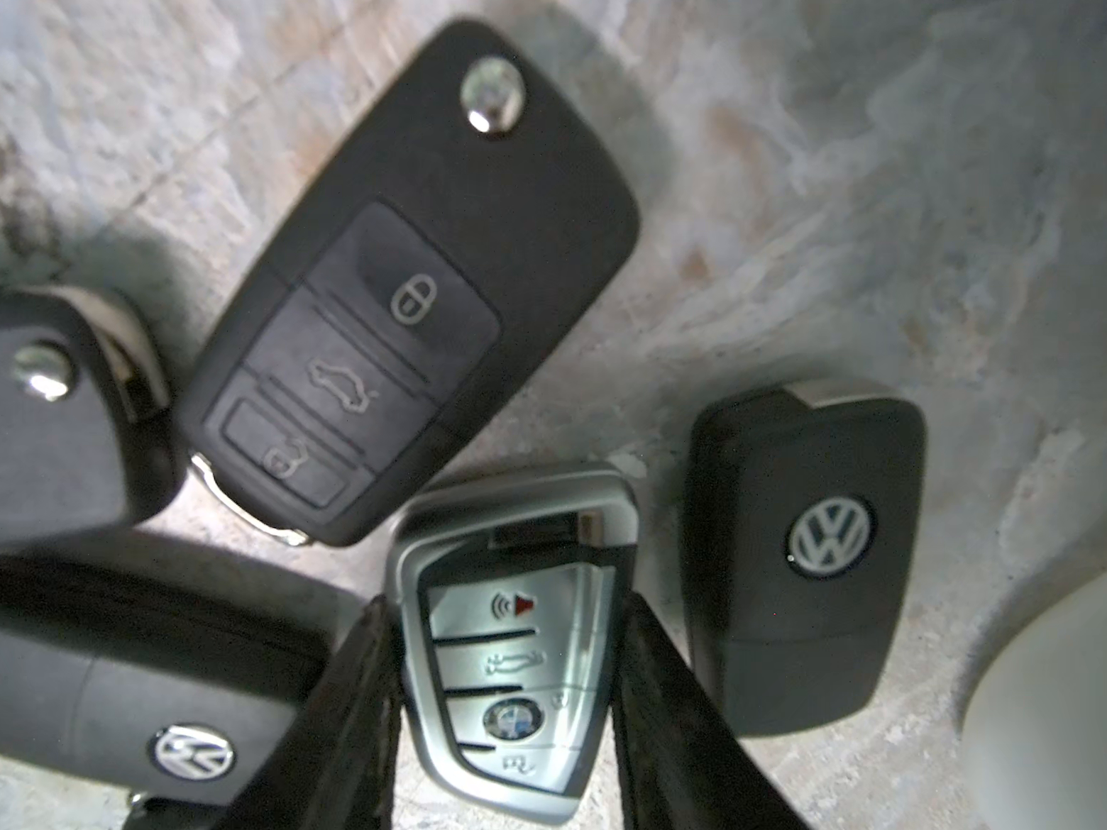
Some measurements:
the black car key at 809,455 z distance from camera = 3 in
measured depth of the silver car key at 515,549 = 3 in
